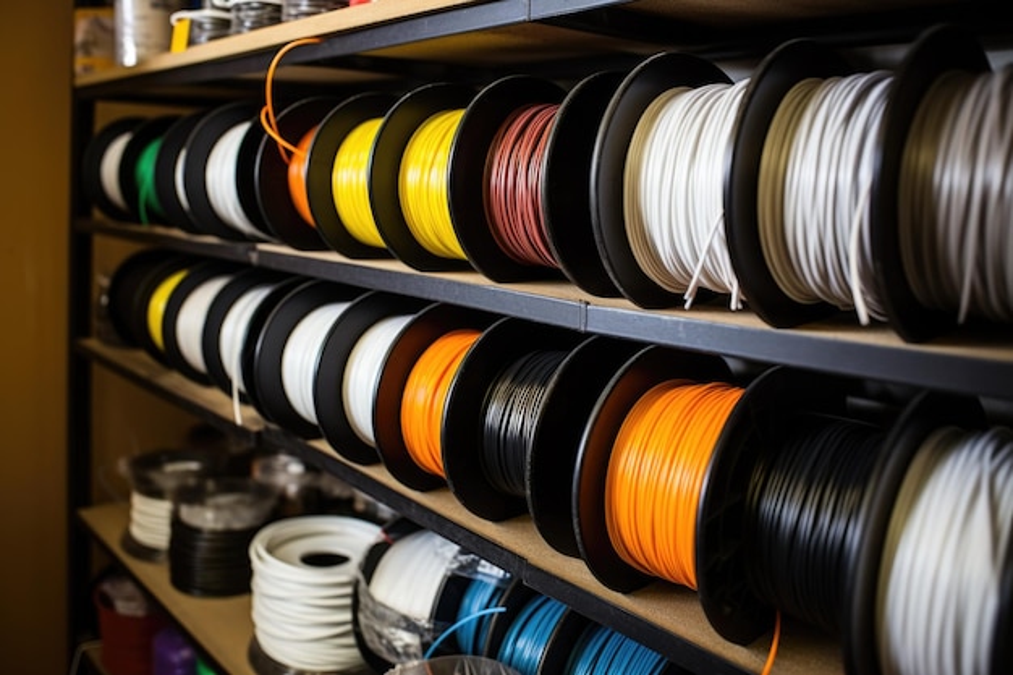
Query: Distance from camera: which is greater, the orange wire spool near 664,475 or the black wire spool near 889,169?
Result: The orange wire spool.
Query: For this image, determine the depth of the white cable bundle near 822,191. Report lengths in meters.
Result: 0.977 m.
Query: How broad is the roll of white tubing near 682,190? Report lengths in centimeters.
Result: 7.4 cm.
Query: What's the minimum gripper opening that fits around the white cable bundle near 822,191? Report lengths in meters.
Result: 0.076 m.
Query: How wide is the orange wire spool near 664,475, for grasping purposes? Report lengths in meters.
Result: 0.075 m.
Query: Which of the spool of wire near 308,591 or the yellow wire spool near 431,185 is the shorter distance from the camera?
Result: The yellow wire spool.
